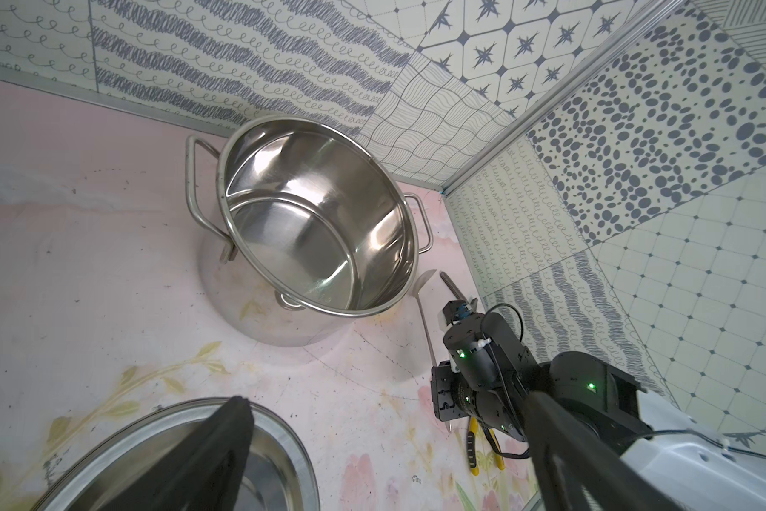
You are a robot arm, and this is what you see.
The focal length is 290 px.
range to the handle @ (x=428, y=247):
440 mm
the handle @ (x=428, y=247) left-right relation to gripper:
right
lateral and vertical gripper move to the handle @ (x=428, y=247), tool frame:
62 mm to the right, 109 mm down
